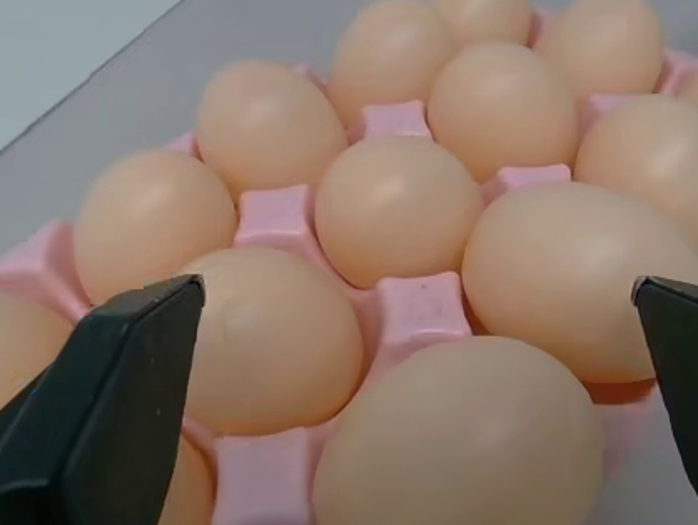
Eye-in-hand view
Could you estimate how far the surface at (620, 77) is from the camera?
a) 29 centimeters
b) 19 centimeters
b
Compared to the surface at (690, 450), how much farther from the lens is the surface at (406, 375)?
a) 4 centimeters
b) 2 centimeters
b
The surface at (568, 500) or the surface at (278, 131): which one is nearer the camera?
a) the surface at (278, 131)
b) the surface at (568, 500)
b
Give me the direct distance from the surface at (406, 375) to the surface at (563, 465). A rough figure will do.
3 centimeters
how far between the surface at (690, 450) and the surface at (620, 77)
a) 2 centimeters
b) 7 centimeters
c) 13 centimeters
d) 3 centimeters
c
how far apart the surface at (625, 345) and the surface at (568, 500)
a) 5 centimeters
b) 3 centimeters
b
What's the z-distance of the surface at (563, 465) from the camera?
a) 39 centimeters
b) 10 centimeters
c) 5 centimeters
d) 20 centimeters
b
